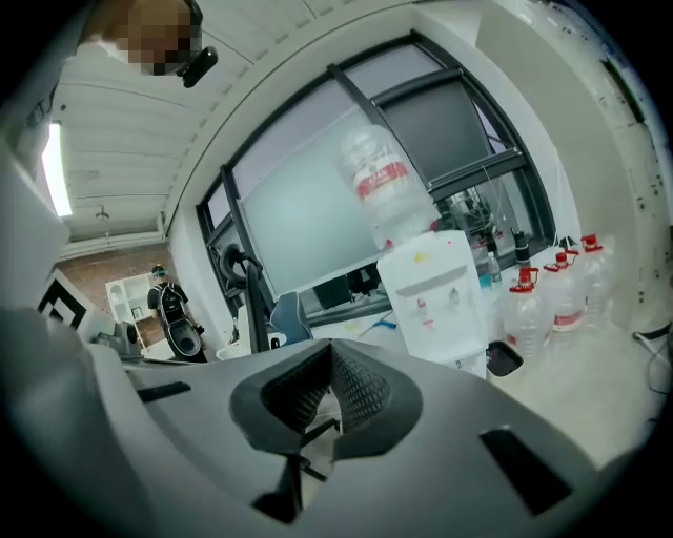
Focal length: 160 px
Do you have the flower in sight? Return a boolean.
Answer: false
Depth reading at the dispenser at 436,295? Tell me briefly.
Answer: Close to 0.458 meters.
